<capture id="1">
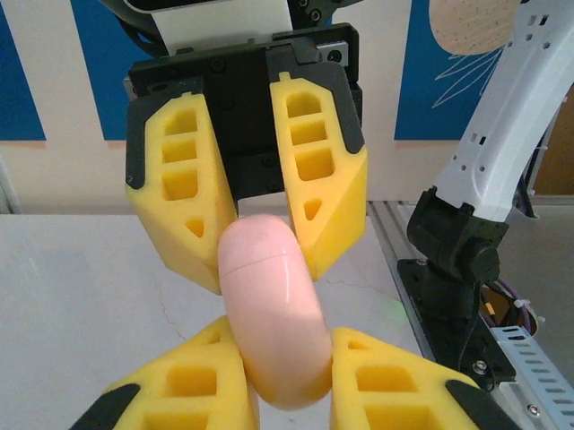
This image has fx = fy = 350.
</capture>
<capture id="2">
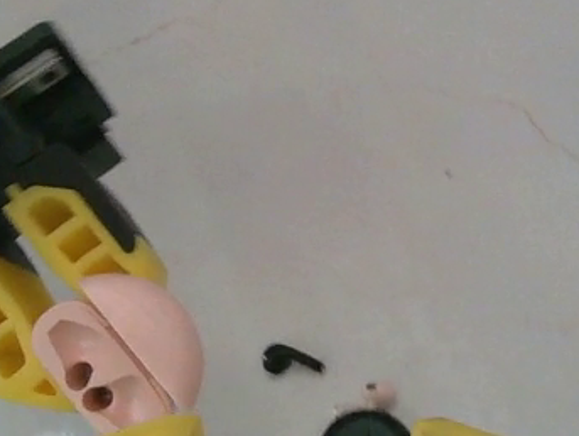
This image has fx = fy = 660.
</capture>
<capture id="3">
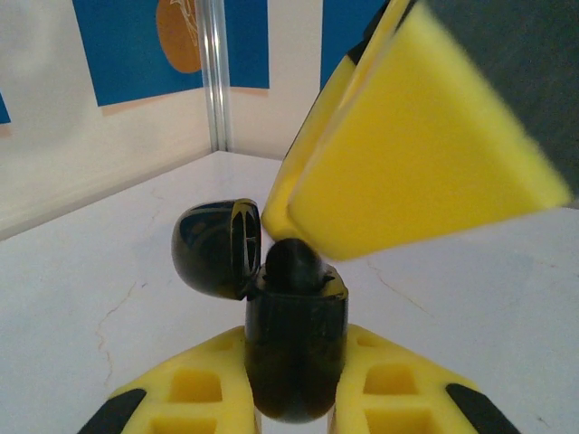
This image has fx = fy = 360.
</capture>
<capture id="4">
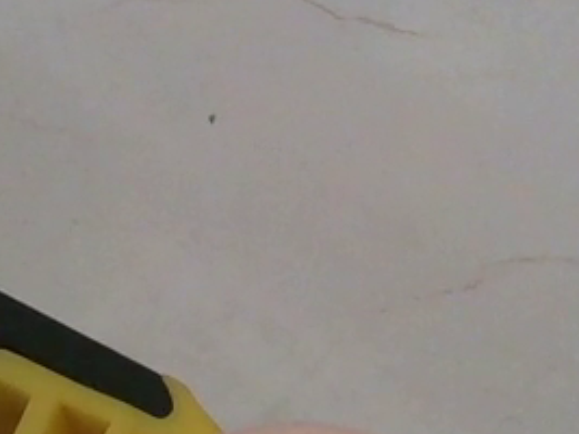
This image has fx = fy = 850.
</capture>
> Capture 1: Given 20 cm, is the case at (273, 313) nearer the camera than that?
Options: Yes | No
Yes
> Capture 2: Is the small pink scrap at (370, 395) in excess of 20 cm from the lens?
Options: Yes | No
Yes
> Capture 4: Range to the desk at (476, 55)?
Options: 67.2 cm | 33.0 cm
33.0 cm
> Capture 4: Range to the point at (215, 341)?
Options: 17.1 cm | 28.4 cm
28.4 cm
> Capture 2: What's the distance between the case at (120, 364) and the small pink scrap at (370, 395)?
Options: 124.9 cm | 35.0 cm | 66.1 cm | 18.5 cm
18.5 cm
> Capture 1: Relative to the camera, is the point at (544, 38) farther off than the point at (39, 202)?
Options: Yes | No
No
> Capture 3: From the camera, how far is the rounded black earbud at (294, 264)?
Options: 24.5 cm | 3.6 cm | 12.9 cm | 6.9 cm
6.9 cm
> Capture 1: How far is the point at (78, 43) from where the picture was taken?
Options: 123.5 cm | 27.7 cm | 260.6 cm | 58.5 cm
58.5 cm
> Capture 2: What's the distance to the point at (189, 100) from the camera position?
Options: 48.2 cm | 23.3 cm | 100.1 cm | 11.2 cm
48.2 cm
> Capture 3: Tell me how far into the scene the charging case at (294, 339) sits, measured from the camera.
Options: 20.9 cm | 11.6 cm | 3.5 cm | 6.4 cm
6.4 cm
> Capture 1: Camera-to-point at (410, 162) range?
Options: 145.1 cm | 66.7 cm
66.7 cm
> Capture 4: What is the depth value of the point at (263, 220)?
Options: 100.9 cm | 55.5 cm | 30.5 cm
30.5 cm
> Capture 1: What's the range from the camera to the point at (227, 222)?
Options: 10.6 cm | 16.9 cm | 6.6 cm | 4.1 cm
10.6 cm
